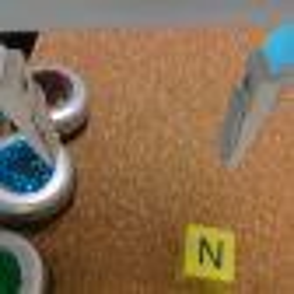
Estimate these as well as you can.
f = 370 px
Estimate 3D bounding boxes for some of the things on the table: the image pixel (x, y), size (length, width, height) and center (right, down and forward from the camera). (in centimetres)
- round silver tin: [71, 113], [6.4, 3.7, 4.0], [-7.1, -3.9, 32.2] cm

